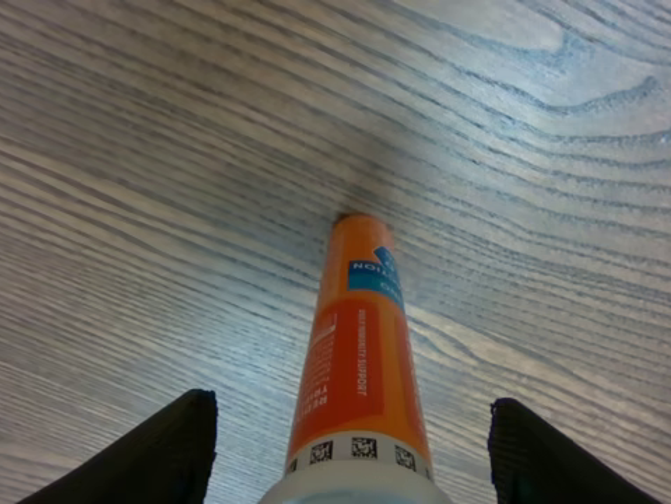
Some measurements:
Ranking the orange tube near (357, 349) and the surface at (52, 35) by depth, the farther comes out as the surface at (52, 35).
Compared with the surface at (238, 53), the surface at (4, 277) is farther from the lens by 4.1 cm.
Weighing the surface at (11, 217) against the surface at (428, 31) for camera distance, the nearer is the surface at (428, 31).
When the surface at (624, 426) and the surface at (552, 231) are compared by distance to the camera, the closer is the surface at (552, 231).
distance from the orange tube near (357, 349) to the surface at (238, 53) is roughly 12.3 cm
